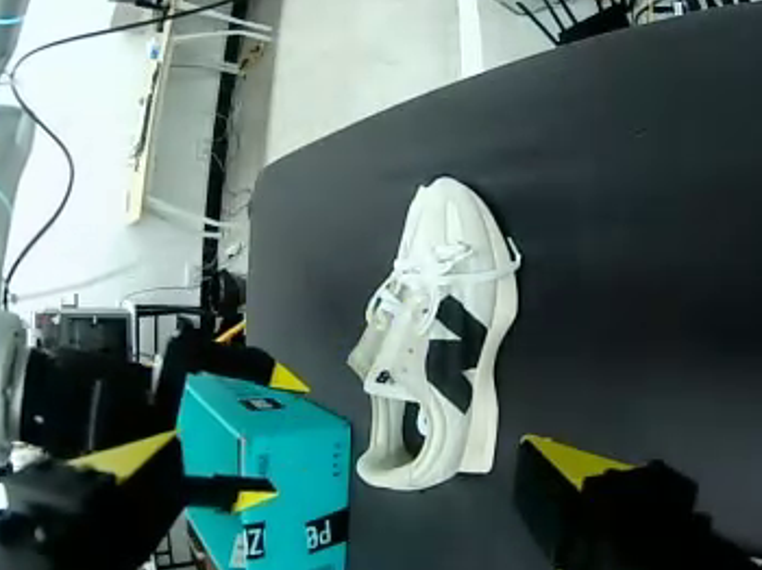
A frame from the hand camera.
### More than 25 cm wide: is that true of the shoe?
no

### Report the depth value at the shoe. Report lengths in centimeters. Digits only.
37.8

